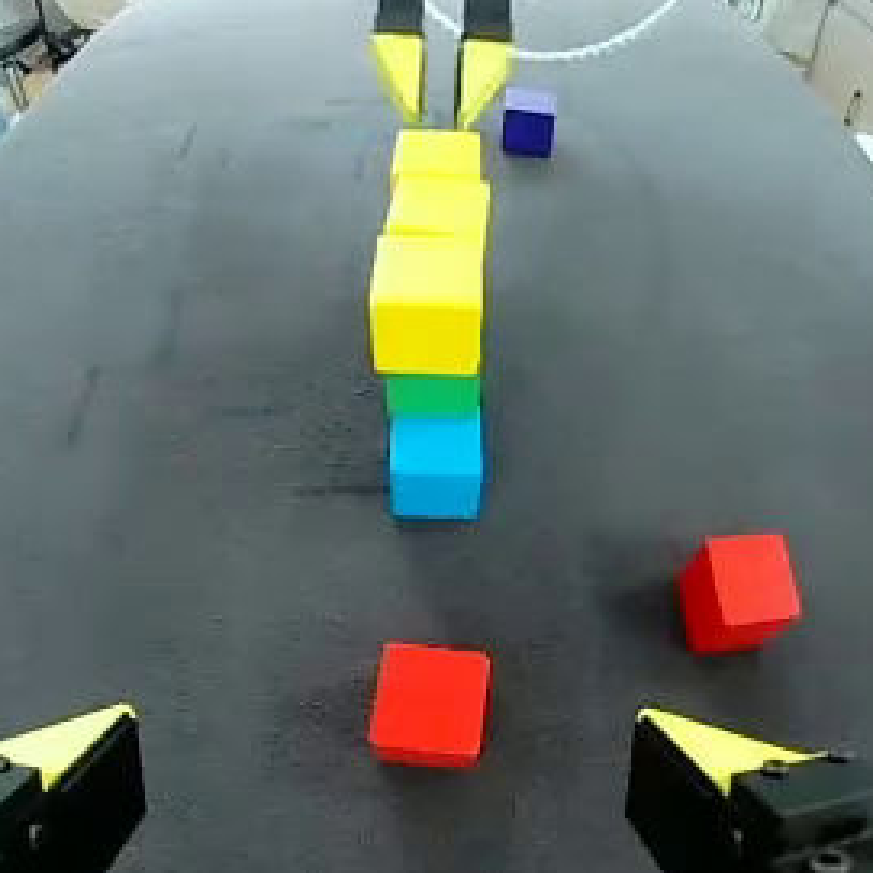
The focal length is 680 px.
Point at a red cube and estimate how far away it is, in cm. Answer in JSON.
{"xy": [433, 690], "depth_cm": 18.1}
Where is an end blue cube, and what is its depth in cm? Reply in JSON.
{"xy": [433, 449], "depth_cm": 22.2}
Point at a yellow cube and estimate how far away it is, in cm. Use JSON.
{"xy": [426, 297], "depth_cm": 17.8}
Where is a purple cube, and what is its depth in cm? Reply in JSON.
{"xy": [526, 111], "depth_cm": 34.3}
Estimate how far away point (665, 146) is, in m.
0.38
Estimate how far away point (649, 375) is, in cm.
27.5
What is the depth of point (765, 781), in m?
0.07
